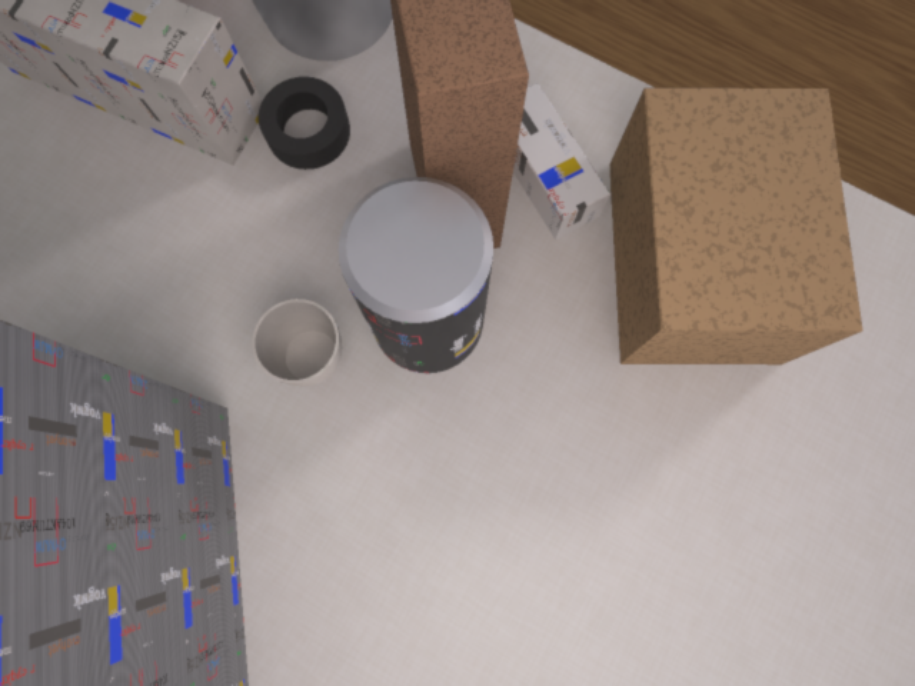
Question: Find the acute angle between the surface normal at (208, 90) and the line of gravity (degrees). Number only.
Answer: 90

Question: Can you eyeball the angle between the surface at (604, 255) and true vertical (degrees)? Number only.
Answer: 90

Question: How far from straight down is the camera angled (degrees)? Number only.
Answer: 13

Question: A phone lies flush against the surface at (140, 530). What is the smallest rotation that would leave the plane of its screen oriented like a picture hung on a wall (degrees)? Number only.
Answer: 0

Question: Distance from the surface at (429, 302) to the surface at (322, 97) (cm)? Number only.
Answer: 21

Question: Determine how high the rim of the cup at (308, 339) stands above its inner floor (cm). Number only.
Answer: 4

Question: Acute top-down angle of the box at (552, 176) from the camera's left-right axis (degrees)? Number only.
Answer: 61

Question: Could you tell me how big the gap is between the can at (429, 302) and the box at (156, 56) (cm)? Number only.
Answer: 13

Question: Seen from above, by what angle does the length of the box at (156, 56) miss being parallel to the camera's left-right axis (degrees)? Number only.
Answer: 24

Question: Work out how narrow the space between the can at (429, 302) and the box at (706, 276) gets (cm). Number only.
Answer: 8

